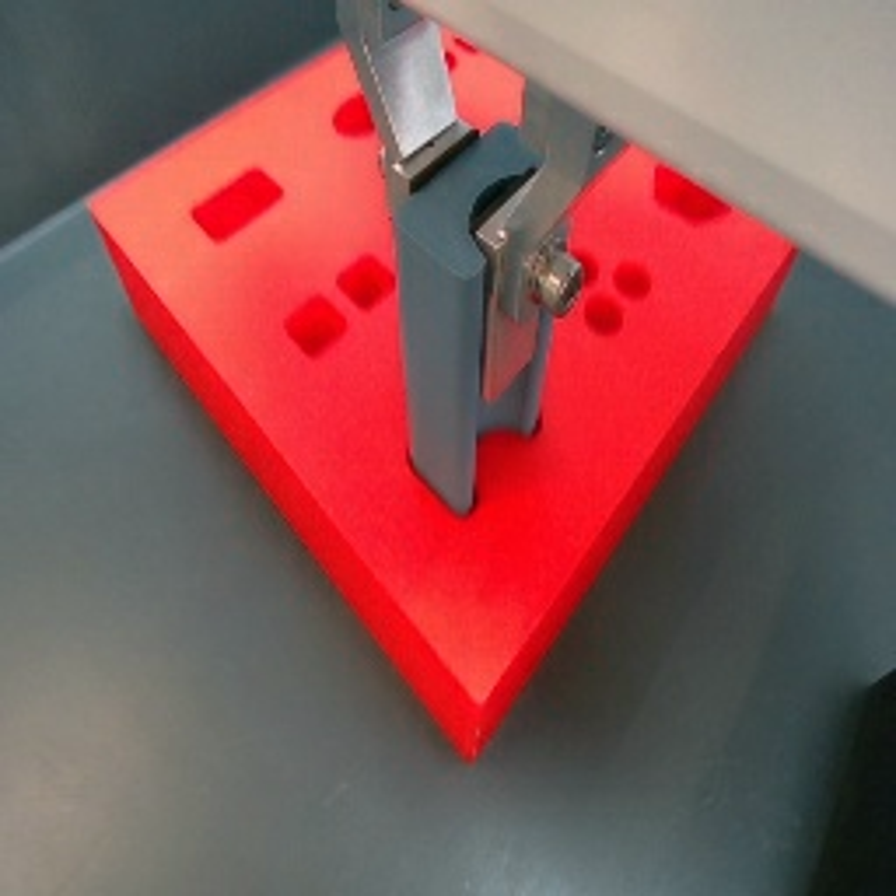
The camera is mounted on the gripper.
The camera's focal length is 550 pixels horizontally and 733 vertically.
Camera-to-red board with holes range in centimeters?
21.6 cm.
